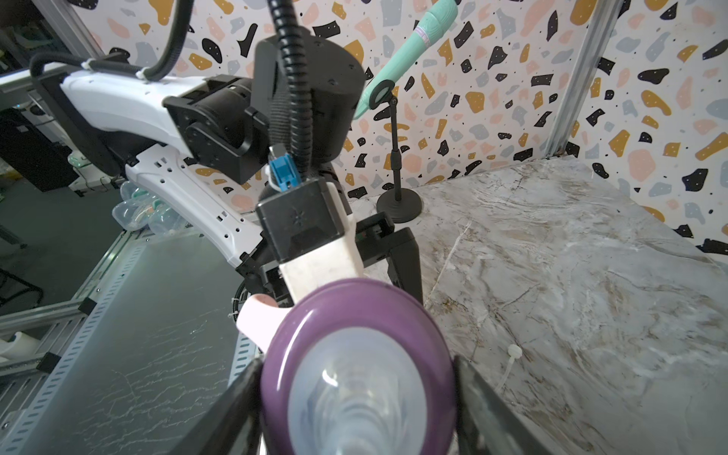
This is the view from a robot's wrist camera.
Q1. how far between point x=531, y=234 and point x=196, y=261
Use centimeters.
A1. My estimate is 78 cm.

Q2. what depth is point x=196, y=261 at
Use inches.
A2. Around 25 in.

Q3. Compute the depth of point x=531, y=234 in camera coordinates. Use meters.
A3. Approximately 0.53 m.

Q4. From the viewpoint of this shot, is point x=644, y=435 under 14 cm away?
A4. no

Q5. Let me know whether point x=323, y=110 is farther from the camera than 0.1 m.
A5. yes

